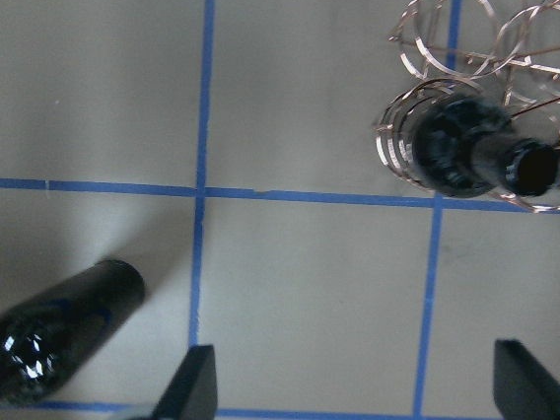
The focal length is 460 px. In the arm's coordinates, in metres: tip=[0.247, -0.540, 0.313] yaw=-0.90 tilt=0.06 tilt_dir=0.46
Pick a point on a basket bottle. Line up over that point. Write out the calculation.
Basket bottle: pixel (473, 150)
Going straight down, the gripper lands at: (326, 230)
Gap right in the image ~ 0.078 m
Gap up in the image ~ 0.073 m
Image right, in the arm's axes = (cos(yaw), sin(yaw)) = (cos(-0.90), sin(-0.90)) = (0.622, -0.783)
Image up, in the arm's axes = (-sin(yaw), cos(yaw)) = (0.783, 0.622)
Move = gap right * image right + gap up * image up = 0.078 * (0.622, -0.783) + 0.073 * (0.783, 0.622) = (0.106, -0.016) m
Target = tip + move = (0.247, -0.540) + (0.106, -0.016) = (0.353, -0.556) m
Distance to move = sqrt(0.106**2 + (-0.016)**2) = 0.107 m
Already lined up (within 0.02 m)? 0.107 >= 0.02, so no
